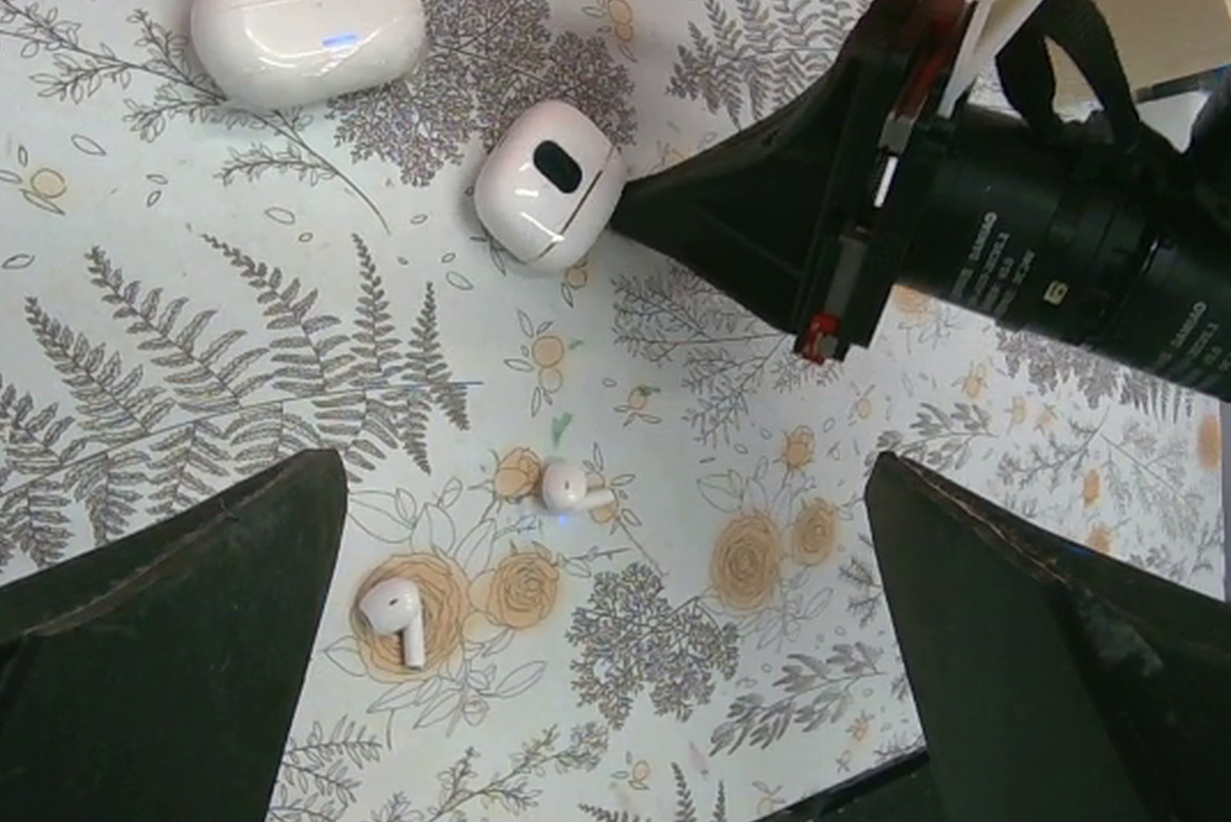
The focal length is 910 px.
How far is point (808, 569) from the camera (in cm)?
39.4
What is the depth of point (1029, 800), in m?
0.094
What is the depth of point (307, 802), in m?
0.265
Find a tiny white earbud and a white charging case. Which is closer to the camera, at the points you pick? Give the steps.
Tiny white earbud: pixel (390, 606), depth ≈ 26.9 cm
White charging case: pixel (307, 26), depth ≈ 24.5 cm
Comparison: 24.5 < 26.9
Answer: white charging case
